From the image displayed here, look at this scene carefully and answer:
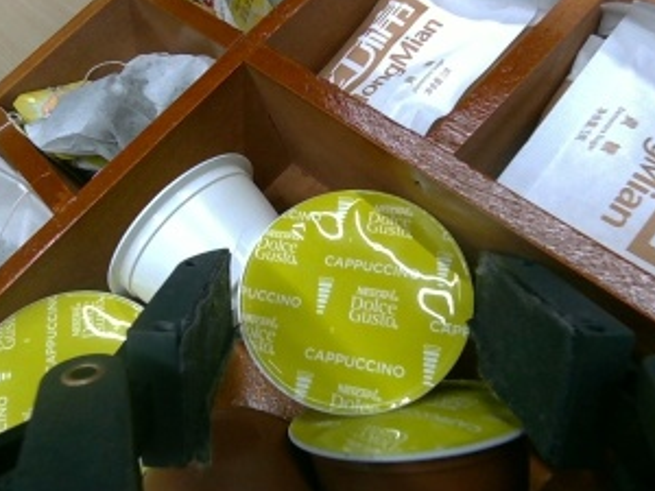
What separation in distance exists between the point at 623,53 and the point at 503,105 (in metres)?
0.033

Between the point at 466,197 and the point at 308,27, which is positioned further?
the point at 308,27

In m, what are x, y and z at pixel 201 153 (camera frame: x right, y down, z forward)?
(-0.036, -0.026, 0.134)

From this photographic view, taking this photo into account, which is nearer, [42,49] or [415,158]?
[415,158]

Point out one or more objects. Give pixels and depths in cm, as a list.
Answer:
- green-foiled cappuccino capsule (352, 302): 10.7 cm

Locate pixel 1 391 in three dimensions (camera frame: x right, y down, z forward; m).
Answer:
(-0.079, 0.036, 0.111)

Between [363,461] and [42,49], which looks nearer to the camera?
[363,461]

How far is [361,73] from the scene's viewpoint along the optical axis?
13.8 centimetres

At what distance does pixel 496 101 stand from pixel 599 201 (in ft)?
0.099

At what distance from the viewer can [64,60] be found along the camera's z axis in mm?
154

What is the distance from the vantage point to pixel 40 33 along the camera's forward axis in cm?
24.3

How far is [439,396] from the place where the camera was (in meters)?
0.095

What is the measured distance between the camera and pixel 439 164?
10.1cm

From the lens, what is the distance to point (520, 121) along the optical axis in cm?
11.2

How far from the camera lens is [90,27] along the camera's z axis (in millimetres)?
155

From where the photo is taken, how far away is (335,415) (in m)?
0.101

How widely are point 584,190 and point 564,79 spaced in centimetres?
3.1
